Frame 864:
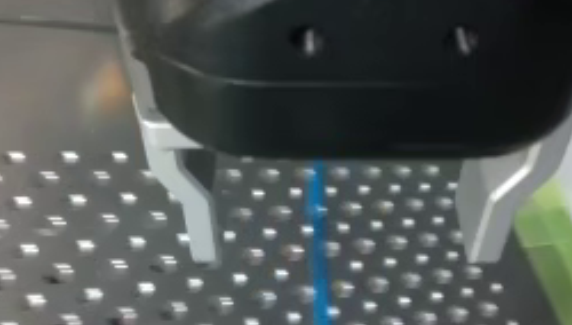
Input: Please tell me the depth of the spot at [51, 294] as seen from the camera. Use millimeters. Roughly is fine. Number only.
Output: 248
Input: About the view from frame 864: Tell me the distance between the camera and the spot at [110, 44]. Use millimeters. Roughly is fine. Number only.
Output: 322
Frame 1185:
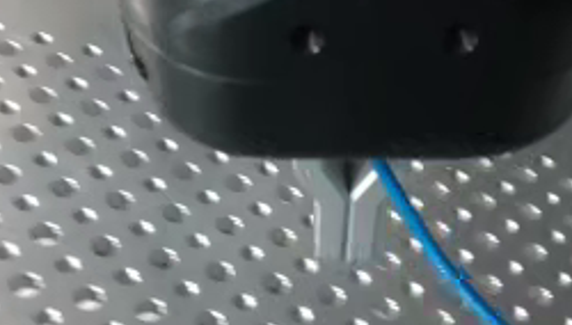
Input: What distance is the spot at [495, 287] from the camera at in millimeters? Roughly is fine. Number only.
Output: 262
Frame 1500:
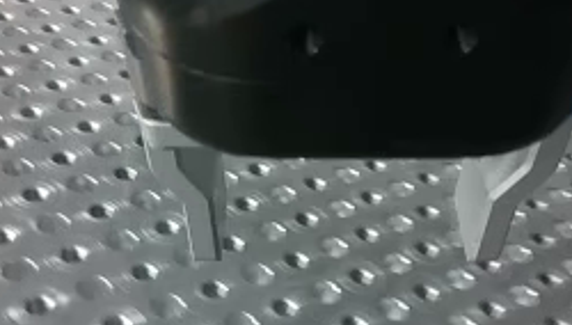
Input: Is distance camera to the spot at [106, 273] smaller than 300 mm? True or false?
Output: true
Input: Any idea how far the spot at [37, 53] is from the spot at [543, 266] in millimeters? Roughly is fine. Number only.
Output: 200
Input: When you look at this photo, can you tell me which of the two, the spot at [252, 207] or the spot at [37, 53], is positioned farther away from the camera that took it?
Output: spot at [37, 53]
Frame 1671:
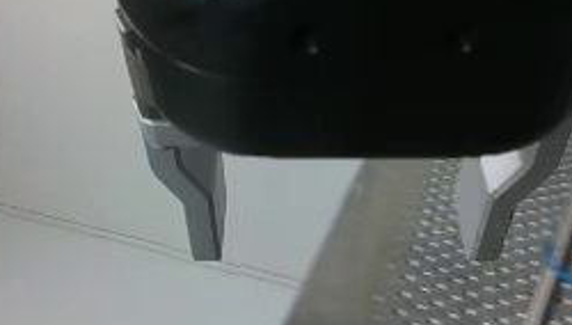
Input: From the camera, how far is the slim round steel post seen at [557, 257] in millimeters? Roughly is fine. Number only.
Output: 335
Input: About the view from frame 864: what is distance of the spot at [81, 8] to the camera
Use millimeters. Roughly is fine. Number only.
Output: 326
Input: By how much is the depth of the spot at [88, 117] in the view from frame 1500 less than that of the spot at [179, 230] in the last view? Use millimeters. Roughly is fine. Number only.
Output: 1325
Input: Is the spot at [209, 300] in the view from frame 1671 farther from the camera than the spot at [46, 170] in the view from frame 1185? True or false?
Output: true
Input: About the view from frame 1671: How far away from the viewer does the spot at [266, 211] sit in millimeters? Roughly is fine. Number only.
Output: 1494
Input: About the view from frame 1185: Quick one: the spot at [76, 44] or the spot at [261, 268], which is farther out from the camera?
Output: spot at [76, 44]
